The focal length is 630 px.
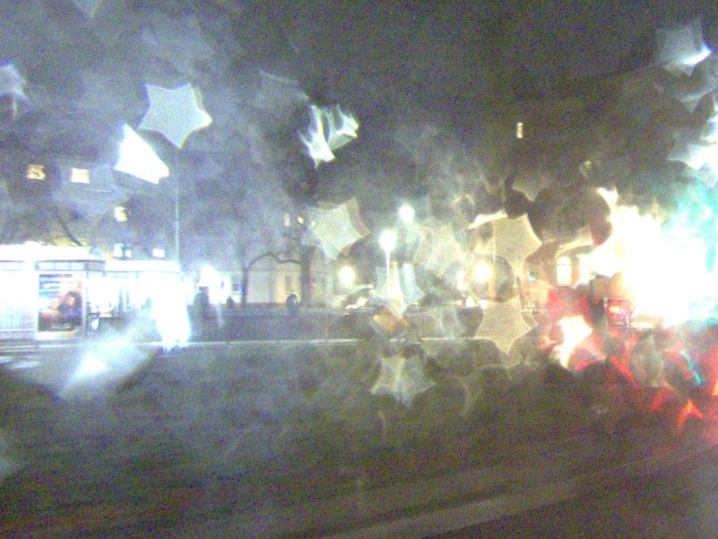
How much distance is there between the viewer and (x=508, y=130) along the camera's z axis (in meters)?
8.55

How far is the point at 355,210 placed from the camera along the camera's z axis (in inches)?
1709

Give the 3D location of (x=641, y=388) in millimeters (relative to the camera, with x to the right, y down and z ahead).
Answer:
(3223, 1307, 6850)

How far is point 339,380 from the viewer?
23.6ft

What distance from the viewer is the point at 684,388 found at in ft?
24.8

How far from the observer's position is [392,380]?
765cm

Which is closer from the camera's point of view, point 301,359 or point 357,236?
point 301,359

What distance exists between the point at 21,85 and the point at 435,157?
6.05 meters

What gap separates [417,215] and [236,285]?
2814cm

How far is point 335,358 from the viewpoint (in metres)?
7.78

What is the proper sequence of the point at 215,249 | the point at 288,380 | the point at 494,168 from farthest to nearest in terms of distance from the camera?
the point at 215,249, the point at 494,168, the point at 288,380

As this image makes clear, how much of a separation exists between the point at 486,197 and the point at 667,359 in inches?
125

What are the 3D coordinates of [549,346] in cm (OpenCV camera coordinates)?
(266, 103, 856)

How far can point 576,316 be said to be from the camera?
1947 cm

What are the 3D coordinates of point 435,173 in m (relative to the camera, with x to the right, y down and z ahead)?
(1.12, -1.34, 9.18)

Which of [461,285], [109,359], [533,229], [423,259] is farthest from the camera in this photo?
[461,285]

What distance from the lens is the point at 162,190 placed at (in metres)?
59.8

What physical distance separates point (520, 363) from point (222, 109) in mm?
4937

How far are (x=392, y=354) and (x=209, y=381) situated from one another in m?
3.07

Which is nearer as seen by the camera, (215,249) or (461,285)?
(461,285)

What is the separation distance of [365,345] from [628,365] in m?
4.11

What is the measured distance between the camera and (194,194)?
60.1m

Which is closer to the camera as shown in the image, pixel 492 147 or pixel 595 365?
pixel 595 365
